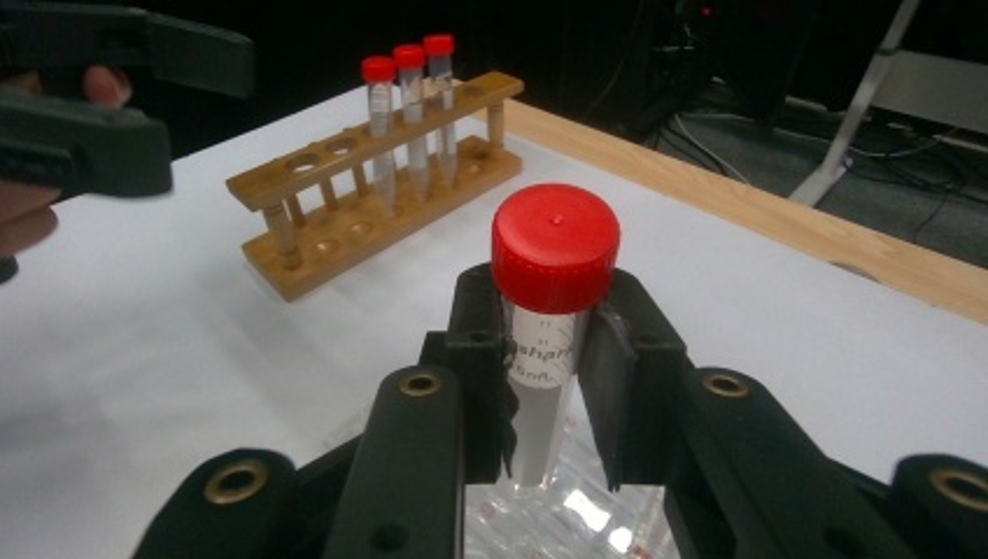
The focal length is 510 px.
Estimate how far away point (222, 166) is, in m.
0.495
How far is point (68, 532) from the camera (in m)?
0.244
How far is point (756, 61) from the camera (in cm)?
162.0
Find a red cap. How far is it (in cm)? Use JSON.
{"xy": [558, 229], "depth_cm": 6.8}
